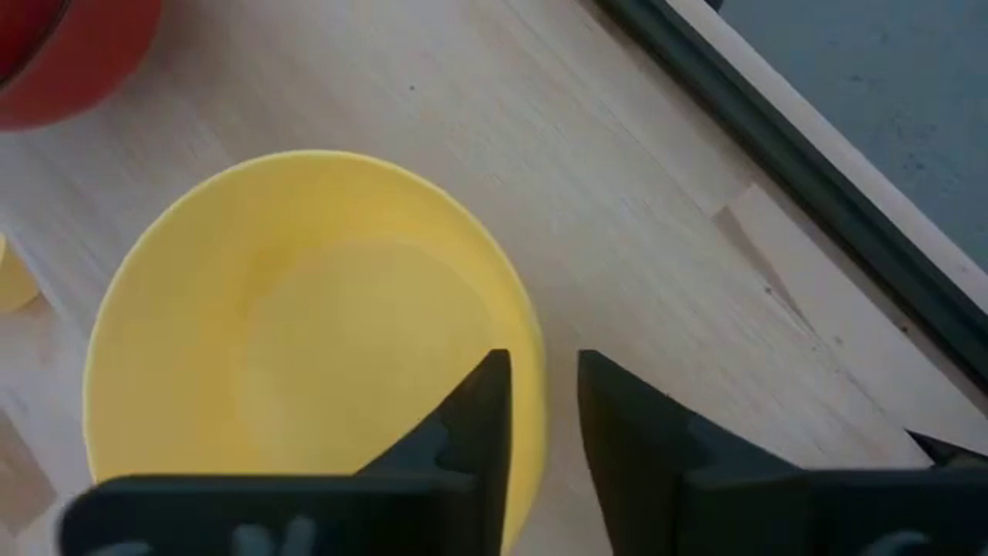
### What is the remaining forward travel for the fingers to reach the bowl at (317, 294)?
5.2 centimeters

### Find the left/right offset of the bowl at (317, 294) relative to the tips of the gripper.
6.8 centimeters to the left

